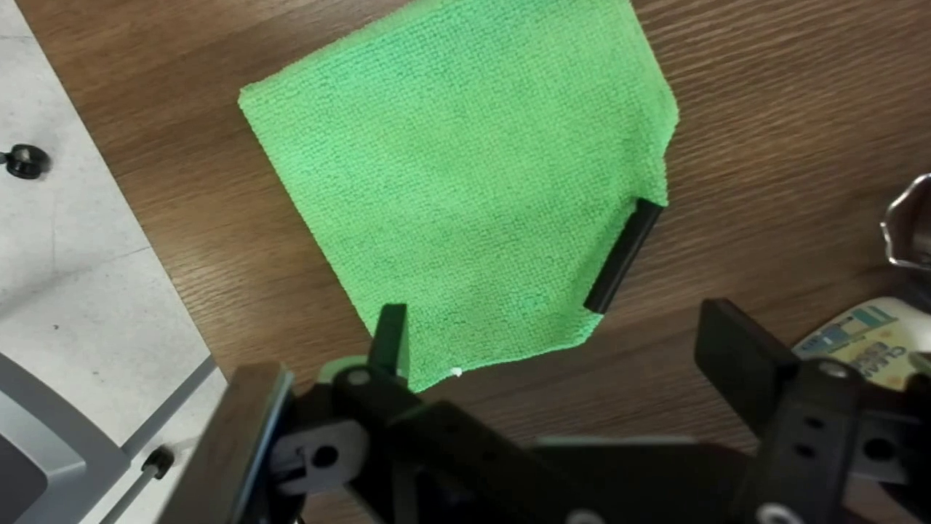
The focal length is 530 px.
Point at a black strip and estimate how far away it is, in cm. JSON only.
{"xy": [623, 254], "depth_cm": 23.0}
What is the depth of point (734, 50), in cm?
21.2
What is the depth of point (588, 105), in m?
0.22
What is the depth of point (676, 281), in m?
0.24
